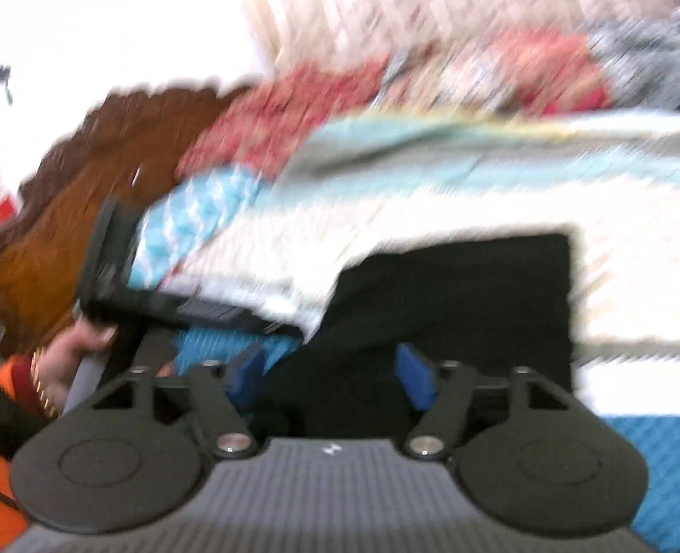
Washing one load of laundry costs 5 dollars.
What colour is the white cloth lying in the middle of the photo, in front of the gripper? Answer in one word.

Black

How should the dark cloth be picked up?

Pinch an edge and lift gently

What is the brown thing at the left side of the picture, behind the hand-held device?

A wooden headboard

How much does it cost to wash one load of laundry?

5 dollars

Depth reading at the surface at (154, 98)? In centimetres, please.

Looks like 86.8 cm.

